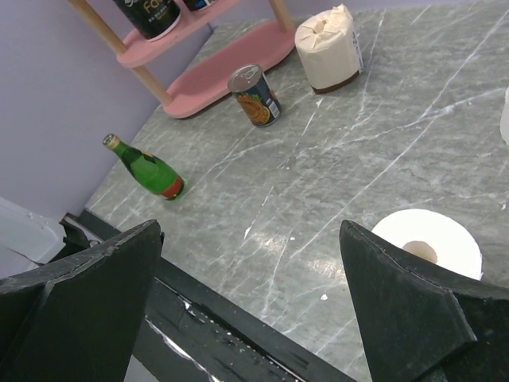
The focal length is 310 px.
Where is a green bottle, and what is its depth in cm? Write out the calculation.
Location: (148, 169)
Edge pixels: (104, 138), (180, 193)
Apparent size = √((180 − 104)² + (193 − 138)²) = 94 px
Actual size ≈ 18.7 cm
Depth = focal length × actual size / apparent size = 310 × 18.7 / 94 = 61.7 cm
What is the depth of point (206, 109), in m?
0.800
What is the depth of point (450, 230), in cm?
32.3
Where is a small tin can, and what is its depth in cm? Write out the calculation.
Location: (254, 95)
Edge pixels: (240, 69), (269, 124)
Apparent size = √((269 − 240)² + (124 − 69)²) = 62 px
Actual size ≈ 12.5 cm
Depth = focal length × actual size / apparent size = 310 × 12.5 / 62 = 62.5 cm
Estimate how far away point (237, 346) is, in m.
0.462
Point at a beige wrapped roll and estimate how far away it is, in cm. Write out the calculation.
Location: (326, 48)
Edge pixels: (301, 60), (357, 39)
Apparent size = √((357 − 301)² + (60 − 39)²) = 60 px
Actual size ≈ 10.9 cm
Depth = focal length × actual size / apparent size = 310 × 10.9 / 60 = 56.3 cm
